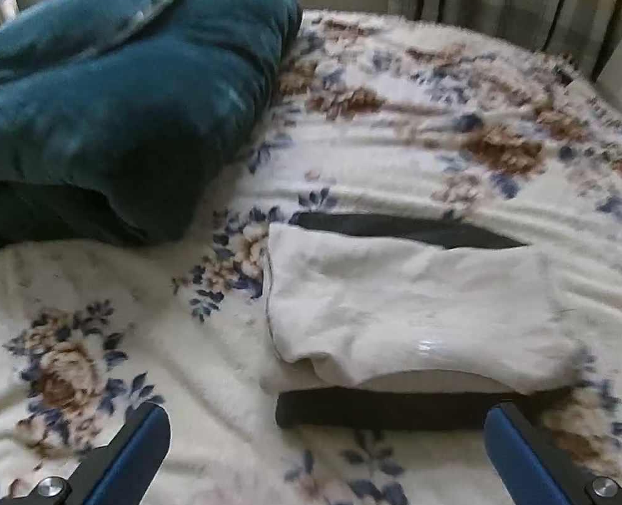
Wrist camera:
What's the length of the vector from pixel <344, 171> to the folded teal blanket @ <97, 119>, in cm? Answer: 33.4 centimeters.
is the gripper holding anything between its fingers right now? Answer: no, nothing's gripped
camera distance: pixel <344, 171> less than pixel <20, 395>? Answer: Nope.
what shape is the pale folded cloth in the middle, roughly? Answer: it's roughly a rectangle with soft, uneven edges.
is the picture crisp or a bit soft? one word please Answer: soft
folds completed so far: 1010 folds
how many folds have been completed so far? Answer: 1010 folds have been completed so far.
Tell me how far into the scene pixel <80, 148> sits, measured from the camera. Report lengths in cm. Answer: 32.6 centimeters.
